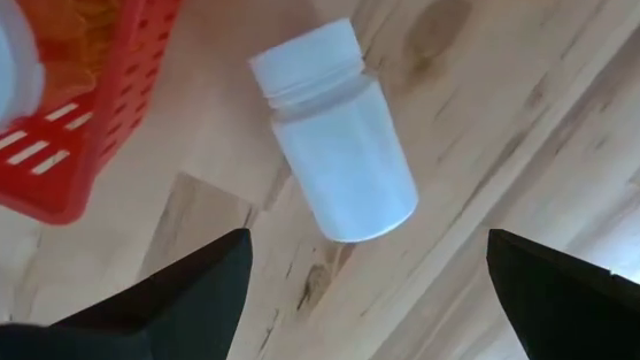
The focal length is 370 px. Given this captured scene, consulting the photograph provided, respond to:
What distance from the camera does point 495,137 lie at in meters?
0.154

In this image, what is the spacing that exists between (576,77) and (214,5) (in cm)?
14.3

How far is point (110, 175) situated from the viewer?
0.171 metres

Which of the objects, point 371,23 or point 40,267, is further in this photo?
point 40,267

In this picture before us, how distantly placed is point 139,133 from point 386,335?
0.159 meters

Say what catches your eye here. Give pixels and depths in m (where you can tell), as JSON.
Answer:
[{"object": "red basket", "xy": [69, 98]}, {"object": "all-white pill bottle", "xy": [333, 168], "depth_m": 0.123}]

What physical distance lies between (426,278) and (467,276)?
0.79 inches

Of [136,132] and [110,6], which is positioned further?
[136,132]

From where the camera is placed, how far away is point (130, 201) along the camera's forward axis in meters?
0.177

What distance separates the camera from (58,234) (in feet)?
0.610

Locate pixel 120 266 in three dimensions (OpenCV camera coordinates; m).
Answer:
(-0.100, 0.043, 0.193)

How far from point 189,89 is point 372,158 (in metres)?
0.082

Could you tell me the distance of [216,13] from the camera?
14.1 cm

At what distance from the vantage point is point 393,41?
0.141 meters

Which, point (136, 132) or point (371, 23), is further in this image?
point (136, 132)

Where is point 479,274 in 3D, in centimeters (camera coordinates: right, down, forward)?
(8.0, 4.7, 18.3)

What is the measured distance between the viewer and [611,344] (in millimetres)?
62

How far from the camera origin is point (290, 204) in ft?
0.566
